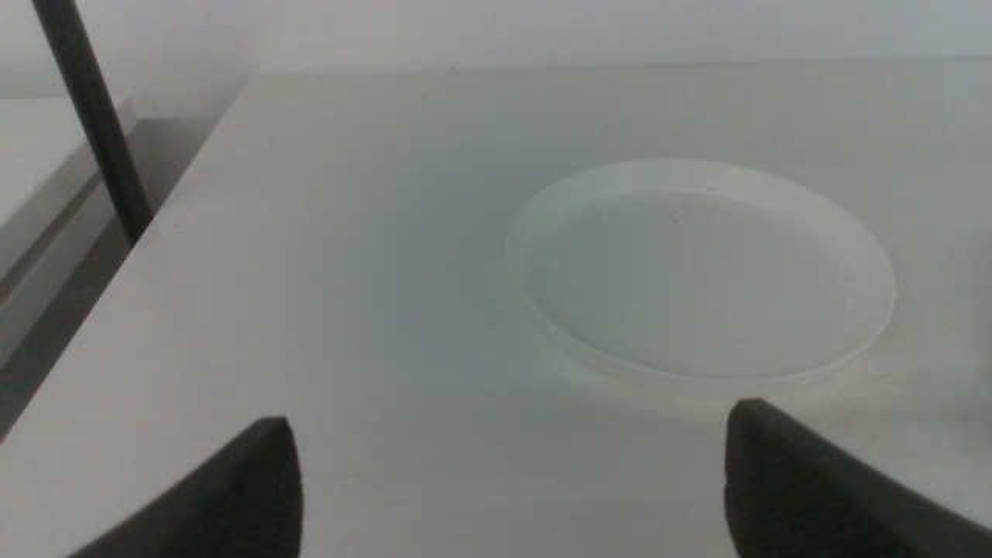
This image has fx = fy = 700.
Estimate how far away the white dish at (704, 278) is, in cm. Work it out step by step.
Real size: about 18.6 cm
Edge pixels: (513, 278), (893, 278)
Apparent size = 893 - 513 = 380 px
Distance = focal length * real size / apparent size = 700 * 18.6 / 380 = 34.3 cm
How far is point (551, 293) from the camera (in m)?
0.361
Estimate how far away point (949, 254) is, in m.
0.379
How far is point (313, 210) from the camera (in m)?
0.438
